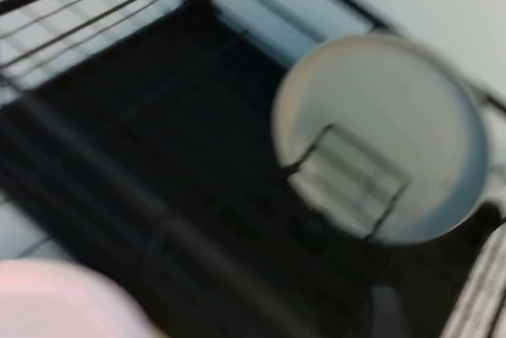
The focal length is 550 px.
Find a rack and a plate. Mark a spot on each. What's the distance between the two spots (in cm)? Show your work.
Rack: at (137, 130), depth ≈ 50.0 cm
Plate: at (390, 122), depth ≈ 51.2 cm
Offset across the image ≈ 23.3 cm
Depth offset = 51.2 - 50.0 = 1.2 cm
Total distance = √(offset across the image² + depth offset²) = √(23.3² + 1.2²) = 23.3 cm
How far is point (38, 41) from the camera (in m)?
0.527
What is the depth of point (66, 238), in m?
0.420
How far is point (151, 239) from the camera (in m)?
0.437
